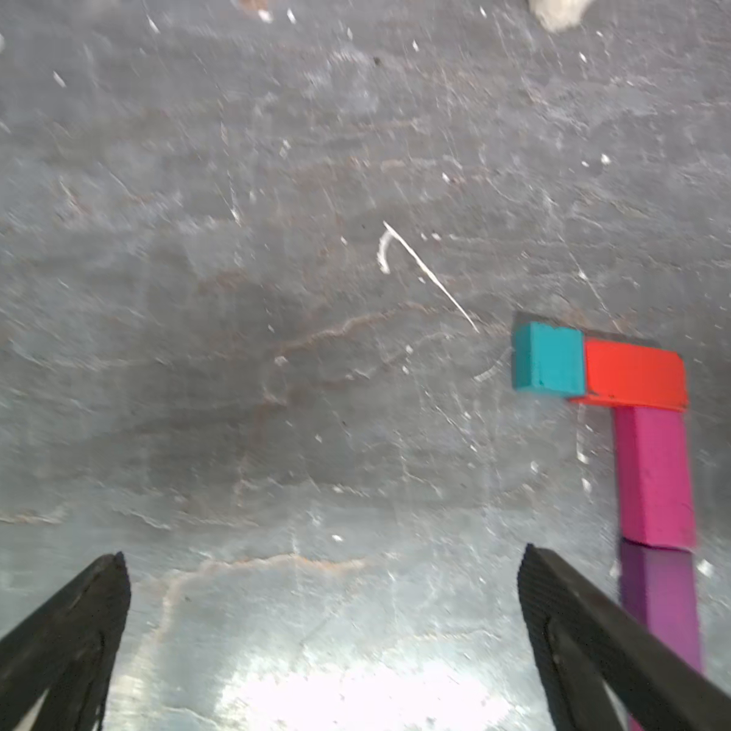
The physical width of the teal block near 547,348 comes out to 1.3 inches.
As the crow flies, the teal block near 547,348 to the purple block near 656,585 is 4.4 inches.
